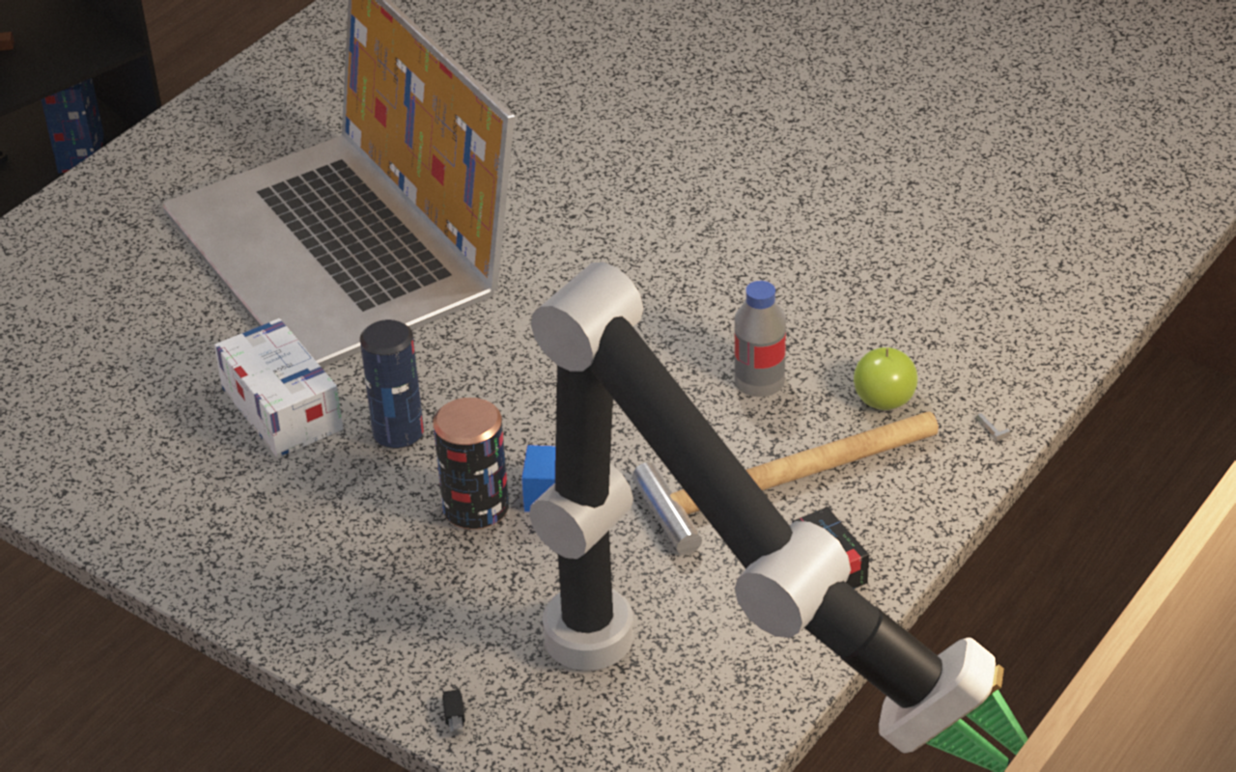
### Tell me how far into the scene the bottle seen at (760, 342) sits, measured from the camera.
2.39 m.

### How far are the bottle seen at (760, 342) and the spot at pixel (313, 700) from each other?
0.59 m.

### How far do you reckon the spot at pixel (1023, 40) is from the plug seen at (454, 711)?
1.26 m.

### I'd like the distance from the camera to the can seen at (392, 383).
2.34 m.

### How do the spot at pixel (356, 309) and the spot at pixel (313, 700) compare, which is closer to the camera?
The spot at pixel (313, 700).

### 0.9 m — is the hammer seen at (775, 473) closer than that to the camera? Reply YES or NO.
NO.

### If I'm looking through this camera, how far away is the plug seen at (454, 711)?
2.12 m.

